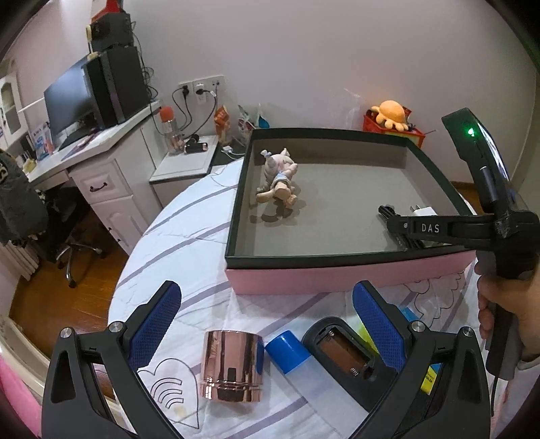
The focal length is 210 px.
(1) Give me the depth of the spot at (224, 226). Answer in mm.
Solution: 241 millimetres
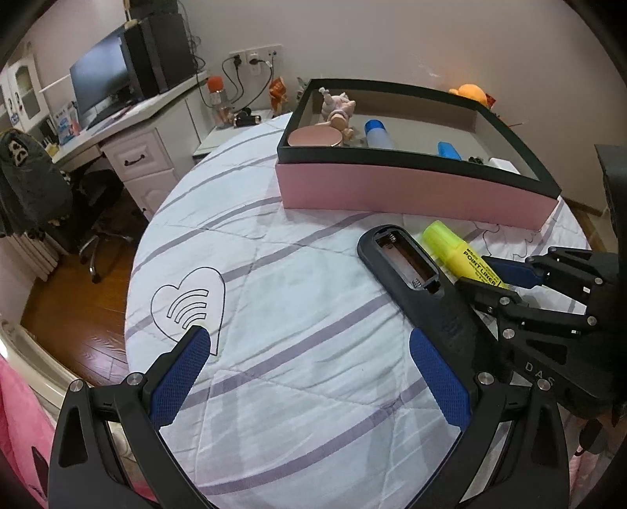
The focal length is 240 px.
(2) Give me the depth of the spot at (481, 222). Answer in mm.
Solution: 182 millimetres
